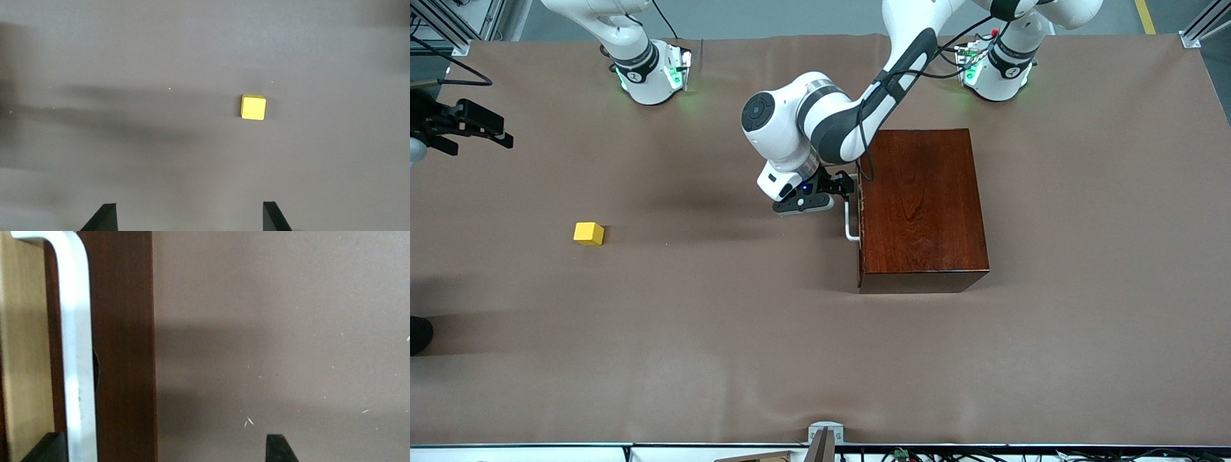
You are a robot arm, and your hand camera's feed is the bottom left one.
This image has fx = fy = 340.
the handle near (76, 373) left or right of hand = left
